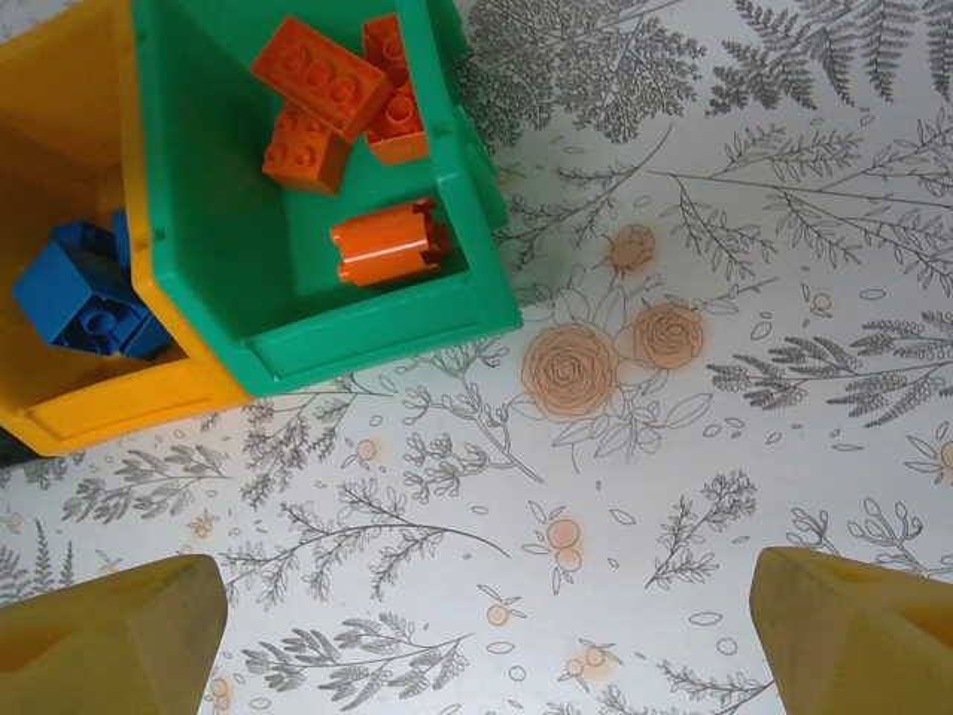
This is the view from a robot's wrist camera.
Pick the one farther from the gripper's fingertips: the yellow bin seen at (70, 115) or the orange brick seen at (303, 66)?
The yellow bin
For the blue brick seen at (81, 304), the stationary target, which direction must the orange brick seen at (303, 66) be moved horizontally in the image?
Left
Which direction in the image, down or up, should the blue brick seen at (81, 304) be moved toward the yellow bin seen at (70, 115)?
Up
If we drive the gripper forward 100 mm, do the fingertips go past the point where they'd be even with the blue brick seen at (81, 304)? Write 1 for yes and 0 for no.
0
